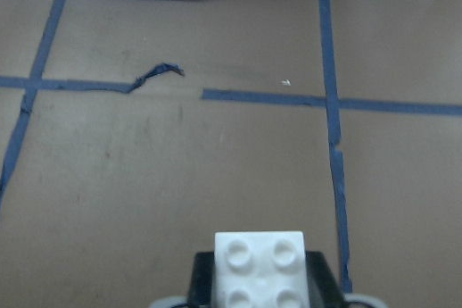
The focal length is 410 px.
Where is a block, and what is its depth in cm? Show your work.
Location: (259, 282)
Opposite edges: (213, 282), (306, 279)
Size in the image = sqrt((306 - 213)^2 + (282 - 279)^2) = 93 px
Physical size ≈ 3.1 cm
Distance from the camera = focal length * physical size / size in the image = 410 * 3.1 / 93 = 13.7 cm
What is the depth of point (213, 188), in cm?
29.8
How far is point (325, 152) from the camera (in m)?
0.314
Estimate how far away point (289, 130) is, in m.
0.321
